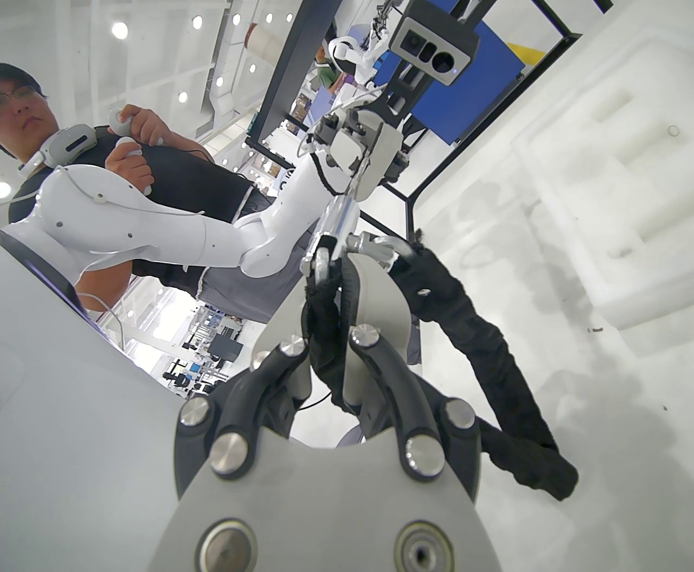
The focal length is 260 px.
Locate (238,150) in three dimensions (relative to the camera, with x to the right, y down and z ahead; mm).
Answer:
(-1899, -2624, 5158)

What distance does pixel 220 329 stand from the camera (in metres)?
3.898

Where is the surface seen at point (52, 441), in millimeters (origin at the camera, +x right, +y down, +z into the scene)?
(-225, 129, 193)

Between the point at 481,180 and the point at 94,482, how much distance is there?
0.662 metres

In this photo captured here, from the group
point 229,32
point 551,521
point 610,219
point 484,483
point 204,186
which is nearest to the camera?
point 551,521

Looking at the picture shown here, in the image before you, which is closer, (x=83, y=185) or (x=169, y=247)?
(x=83, y=185)

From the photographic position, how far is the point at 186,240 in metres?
0.375

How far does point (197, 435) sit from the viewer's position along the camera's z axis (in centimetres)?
6.5

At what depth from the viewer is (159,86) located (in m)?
4.213

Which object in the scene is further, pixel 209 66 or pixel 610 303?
pixel 209 66

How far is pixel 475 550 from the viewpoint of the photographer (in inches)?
1.74

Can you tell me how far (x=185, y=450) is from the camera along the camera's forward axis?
2.44 inches

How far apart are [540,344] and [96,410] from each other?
0.432 meters

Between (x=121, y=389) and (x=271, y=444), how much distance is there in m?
0.283

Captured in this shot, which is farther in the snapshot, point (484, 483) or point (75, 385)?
point (484, 483)

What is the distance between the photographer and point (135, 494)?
0.233 m

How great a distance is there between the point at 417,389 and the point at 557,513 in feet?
0.809

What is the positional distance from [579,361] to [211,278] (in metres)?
0.704

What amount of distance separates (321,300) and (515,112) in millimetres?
611

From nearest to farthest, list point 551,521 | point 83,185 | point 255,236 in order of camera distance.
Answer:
1. point 551,521
2. point 83,185
3. point 255,236

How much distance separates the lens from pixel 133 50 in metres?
3.449

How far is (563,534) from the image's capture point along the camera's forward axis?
0.563ft

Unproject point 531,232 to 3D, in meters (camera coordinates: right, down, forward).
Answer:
(0.260, -0.064, 0.325)
